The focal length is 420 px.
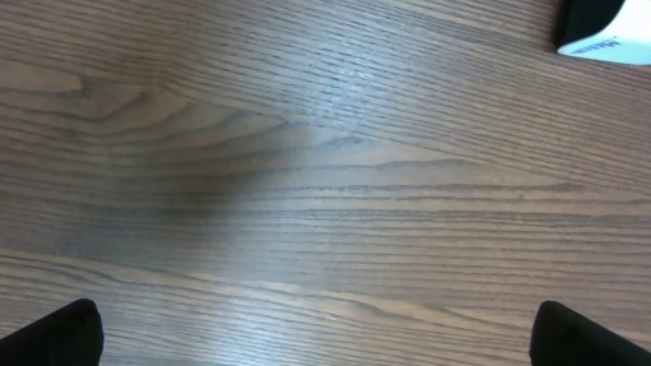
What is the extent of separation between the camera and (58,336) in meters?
0.076

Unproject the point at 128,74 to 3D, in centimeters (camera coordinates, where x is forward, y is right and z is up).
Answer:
(26.0, -12.7, 7.0)

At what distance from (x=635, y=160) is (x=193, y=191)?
351mm

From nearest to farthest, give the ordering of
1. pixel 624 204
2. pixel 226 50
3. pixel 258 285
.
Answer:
1. pixel 226 50
2. pixel 258 285
3. pixel 624 204

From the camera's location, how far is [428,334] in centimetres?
34.8

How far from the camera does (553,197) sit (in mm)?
339

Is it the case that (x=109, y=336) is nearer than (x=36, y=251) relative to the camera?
No

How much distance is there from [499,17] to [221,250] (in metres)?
0.260

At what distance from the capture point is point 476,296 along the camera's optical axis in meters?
0.348

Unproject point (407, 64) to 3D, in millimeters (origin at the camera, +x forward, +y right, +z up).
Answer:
(291, 57, 83)

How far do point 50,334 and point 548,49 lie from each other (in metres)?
0.341

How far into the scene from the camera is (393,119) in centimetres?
29.9

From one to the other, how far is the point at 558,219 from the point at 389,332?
166 millimetres

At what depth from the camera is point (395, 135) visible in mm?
302

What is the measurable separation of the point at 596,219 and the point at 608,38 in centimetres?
16.0

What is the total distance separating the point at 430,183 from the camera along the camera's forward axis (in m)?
0.316

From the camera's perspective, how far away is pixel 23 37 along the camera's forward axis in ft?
0.798

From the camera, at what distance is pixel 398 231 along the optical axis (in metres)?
0.321

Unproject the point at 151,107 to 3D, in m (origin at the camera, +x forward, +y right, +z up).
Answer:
(0.267, -0.114, 0.049)

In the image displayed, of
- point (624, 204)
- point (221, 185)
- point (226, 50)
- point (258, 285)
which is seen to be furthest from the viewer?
point (624, 204)

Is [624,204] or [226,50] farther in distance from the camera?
[624,204]

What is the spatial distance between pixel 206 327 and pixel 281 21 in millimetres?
228

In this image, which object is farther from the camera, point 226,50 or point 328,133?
point 328,133
